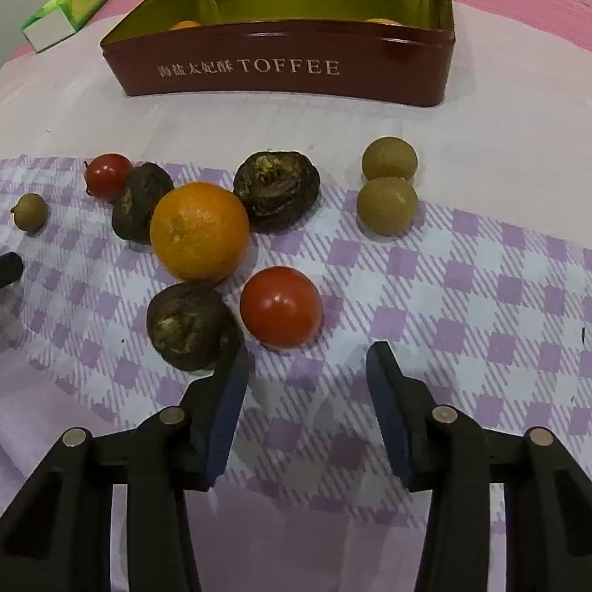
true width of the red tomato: 3 centimetres.
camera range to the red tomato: 11 centimetres.
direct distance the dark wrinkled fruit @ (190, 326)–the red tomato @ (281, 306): 4 centimetres.
